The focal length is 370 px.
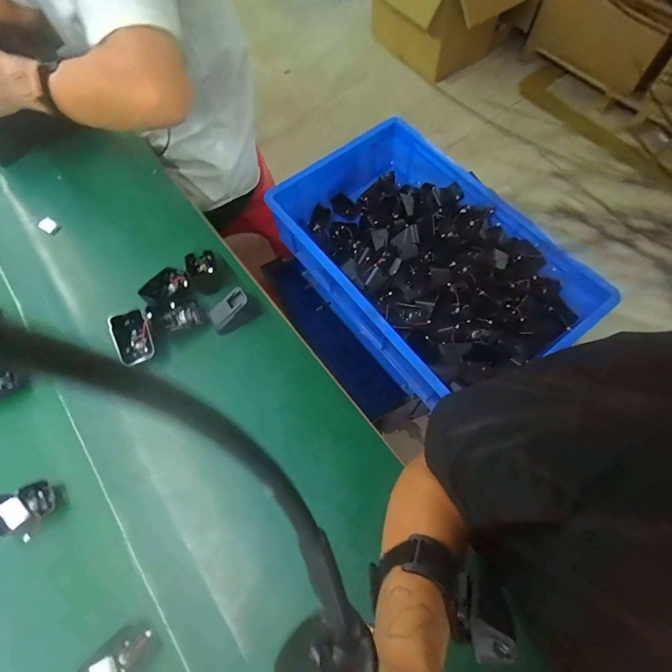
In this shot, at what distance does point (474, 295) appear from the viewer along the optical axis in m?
0.70

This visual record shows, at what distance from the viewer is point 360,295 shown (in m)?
0.72

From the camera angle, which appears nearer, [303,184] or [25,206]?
[25,206]

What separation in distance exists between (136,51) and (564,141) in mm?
1458

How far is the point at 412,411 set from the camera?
116.3cm

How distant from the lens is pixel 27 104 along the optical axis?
514mm

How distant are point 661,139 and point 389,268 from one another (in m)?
1.40

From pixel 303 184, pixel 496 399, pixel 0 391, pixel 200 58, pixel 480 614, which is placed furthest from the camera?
pixel 303 184

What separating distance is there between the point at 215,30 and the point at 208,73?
0.06 meters

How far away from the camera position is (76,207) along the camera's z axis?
2.162ft

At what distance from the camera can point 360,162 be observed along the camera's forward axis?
2.914 ft

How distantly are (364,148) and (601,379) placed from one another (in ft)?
2.54

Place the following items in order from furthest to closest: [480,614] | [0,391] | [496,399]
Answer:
[0,391] → [496,399] → [480,614]

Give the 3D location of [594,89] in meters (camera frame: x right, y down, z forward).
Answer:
(1.226, -1.168, 1.763)

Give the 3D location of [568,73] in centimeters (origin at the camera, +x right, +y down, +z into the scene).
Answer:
(109.3, -123.5, 175.0)

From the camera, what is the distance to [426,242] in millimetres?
770

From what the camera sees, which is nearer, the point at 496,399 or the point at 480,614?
the point at 480,614

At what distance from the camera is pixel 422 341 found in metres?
0.69

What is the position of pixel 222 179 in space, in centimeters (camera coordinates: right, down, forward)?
(-23.6, -32.5, 77.4)

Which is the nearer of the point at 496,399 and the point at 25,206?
the point at 496,399

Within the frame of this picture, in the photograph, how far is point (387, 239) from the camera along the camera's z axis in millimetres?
805

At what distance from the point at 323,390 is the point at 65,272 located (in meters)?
0.54

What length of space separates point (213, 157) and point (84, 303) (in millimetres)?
379
